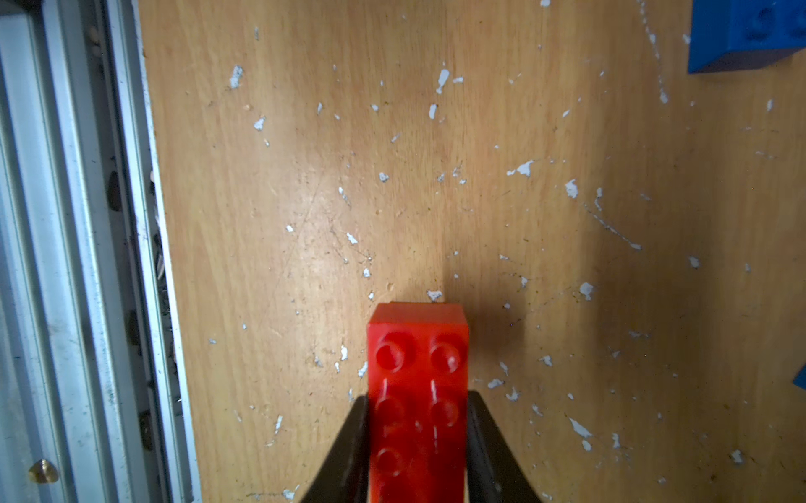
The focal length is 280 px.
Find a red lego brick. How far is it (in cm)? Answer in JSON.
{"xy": [418, 336], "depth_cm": 7.9}
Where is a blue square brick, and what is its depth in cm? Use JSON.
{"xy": [723, 27], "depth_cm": 11.7}
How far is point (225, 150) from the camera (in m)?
0.15
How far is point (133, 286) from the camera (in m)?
0.19
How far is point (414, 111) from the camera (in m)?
0.14
